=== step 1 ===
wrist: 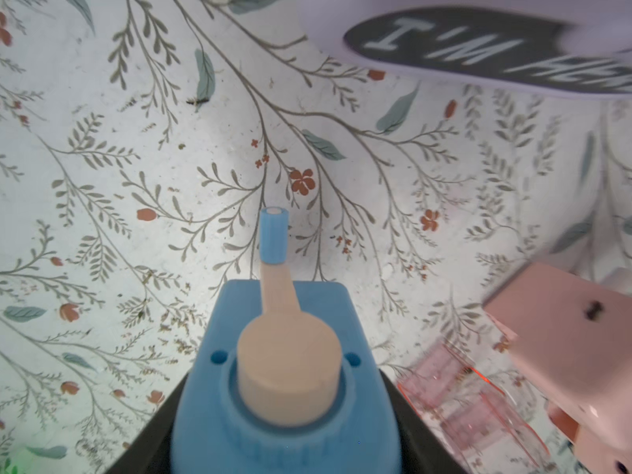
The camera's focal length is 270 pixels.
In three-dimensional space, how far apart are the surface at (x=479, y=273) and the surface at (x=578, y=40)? Taking depth into account, the surface at (x=479, y=273) and the surface at (x=578, y=40) are 14.2 cm apart.
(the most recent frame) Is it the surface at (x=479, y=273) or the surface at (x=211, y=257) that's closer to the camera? Comparing the surface at (x=479, y=273) and the surface at (x=211, y=257), the smaller distance from the camera belongs to the surface at (x=211, y=257).
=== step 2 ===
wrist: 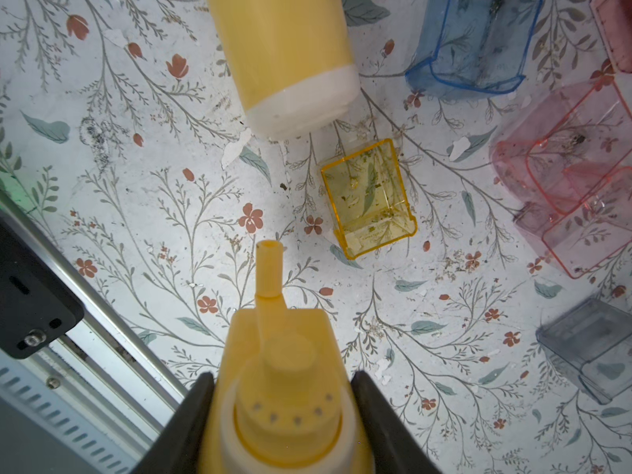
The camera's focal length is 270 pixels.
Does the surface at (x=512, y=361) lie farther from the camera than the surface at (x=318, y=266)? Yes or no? yes
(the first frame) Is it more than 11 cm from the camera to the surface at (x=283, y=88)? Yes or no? yes
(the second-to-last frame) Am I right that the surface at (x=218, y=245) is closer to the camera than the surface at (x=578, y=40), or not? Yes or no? no
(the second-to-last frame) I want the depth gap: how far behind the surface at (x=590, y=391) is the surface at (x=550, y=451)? The depth of the surface at (x=550, y=451) exceeds that of the surface at (x=590, y=391) by 13.1 cm.
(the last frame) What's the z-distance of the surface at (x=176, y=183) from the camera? The surface at (x=176, y=183) appears at a camera distance of 17.3 cm.
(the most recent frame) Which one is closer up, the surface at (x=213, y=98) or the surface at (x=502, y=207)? When the surface at (x=213, y=98) and the surface at (x=502, y=207) are compared by distance to the camera, the closer is the surface at (x=213, y=98).
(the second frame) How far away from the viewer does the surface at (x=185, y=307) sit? The distance from the camera to the surface at (x=185, y=307) is 20.4 cm.
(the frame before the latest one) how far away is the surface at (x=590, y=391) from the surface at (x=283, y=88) The distance from the surface at (x=283, y=88) to the surface at (x=590, y=391) is 21.2 cm.
